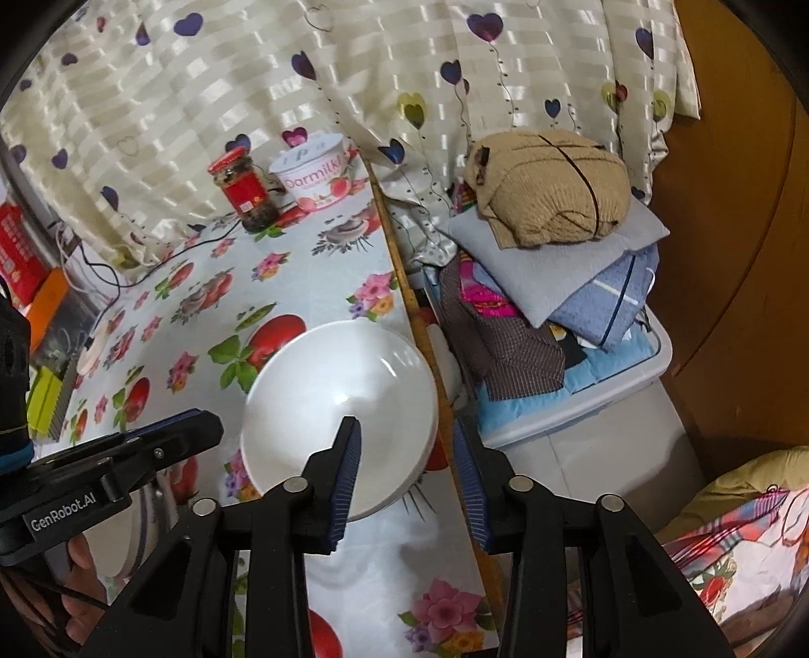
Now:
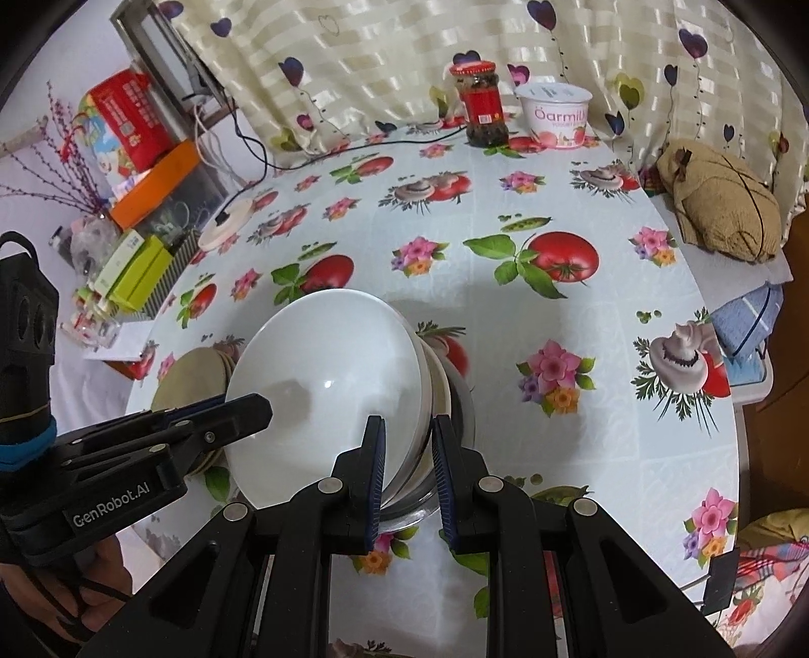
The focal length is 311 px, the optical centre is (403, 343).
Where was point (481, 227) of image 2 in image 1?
[223, 331]
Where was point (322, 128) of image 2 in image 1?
[147, 243]
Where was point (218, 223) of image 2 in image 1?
[87, 348]
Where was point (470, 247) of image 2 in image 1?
[211, 356]
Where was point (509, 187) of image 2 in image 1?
[256, 276]
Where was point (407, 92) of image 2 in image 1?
[204, 190]
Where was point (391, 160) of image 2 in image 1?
[192, 266]
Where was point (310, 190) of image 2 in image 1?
[141, 309]
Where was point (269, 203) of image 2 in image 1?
[119, 324]
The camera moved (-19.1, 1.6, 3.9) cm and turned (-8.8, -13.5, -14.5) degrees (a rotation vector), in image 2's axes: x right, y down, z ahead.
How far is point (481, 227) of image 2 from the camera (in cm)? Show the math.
In image 1: (223, 331)
Lens distortion: too large to triangulate
Estimated depth ~ 29.8 cm
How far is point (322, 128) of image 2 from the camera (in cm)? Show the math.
In image 1: (147, 243)
Lens distortion: too large to triangulate
Estimated depth ~ 50.3 cm
